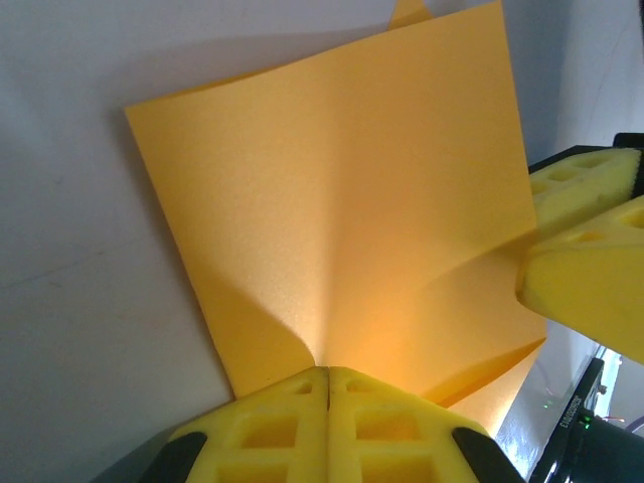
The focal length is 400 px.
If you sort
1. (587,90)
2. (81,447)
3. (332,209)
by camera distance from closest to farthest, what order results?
(81,447), (332,209), (587,90)

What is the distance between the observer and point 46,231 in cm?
5.0

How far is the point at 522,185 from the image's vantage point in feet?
0.368

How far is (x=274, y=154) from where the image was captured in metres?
0.069

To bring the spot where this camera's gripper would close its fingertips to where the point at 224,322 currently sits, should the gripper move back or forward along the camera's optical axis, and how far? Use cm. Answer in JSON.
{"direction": "back", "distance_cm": 2.3}

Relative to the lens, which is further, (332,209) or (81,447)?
(332,209)

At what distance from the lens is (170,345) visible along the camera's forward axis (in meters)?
0.065

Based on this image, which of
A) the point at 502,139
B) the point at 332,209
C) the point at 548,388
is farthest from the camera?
the point at 548,388

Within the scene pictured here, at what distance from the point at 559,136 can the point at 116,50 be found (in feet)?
0.644

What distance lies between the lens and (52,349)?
0.053 m

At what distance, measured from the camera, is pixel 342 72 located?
0.076 metres

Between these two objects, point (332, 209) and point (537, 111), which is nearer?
point (332, 209)

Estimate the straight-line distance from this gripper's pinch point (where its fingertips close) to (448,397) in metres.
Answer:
0.046

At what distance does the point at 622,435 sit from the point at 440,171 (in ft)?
1.250

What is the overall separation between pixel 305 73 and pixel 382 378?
76 millimetres

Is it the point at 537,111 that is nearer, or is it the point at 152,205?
the point at 152,205

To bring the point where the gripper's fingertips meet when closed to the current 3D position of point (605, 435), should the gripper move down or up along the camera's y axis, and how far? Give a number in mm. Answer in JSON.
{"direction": "down", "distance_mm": 134}

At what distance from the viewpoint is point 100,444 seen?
0.060 m

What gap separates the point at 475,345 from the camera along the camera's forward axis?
12.0 centimetres

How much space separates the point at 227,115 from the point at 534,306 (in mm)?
83

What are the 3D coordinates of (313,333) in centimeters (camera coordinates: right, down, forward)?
(-0.2, 2.0, 8.5)

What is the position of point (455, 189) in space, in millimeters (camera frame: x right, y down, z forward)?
(34, -13, 101)

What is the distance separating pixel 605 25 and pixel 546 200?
5.99 inches

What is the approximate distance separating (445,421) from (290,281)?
0.120 ft

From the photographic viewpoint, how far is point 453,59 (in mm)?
91

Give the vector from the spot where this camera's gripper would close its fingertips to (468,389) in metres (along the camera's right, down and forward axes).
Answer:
(0.044, 0.011, 0.029)

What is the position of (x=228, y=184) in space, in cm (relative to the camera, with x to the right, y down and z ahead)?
(-1.5, -0.9, 6.5)
